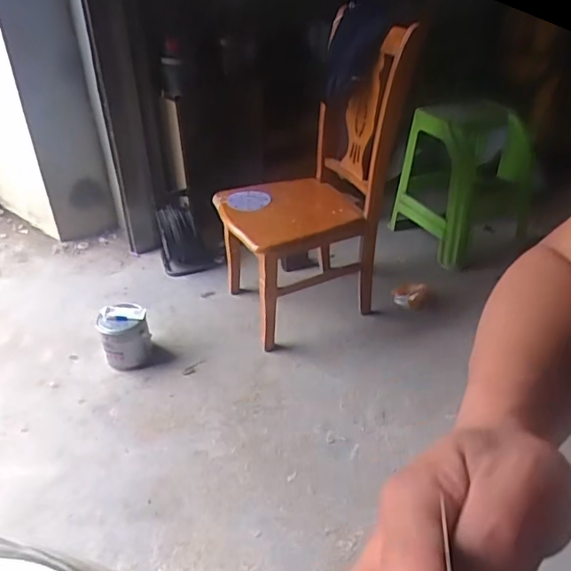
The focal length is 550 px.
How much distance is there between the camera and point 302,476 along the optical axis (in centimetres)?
137.1

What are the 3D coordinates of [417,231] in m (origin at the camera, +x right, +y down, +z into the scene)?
(0.603, -0.246, 2.496)

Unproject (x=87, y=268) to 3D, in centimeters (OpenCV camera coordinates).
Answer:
(-82.5, -7.2, 227.0)

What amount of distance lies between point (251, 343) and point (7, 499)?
83.2cm

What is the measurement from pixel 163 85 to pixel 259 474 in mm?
1447

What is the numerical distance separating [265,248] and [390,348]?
489 mm

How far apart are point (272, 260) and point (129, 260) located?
0.92 metres

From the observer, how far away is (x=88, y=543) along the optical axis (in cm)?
127.0

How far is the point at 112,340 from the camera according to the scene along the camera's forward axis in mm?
1662

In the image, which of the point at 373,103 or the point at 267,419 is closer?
the point at 267,419

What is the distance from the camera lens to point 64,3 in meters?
1.85

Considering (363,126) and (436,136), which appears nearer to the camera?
(363,126)

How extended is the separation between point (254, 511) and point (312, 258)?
3.615ft

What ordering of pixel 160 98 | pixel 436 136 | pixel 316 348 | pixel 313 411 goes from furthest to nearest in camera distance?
pixel 436 136 → pixel 160 98 → pixel 316 348 → pixel 313 411

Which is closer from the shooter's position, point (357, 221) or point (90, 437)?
point (90, 437)

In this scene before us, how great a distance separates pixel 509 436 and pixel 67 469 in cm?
142.3

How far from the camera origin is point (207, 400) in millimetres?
1590

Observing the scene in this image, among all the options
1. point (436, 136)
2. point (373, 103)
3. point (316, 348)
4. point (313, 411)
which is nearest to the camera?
point (313, 411)

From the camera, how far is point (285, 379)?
5.299ft

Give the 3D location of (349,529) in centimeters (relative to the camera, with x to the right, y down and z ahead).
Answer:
(14.9, 56.6, 126.2)

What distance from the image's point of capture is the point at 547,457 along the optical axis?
0.20 meters

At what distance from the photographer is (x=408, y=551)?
160mm

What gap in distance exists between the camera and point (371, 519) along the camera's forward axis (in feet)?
4.18
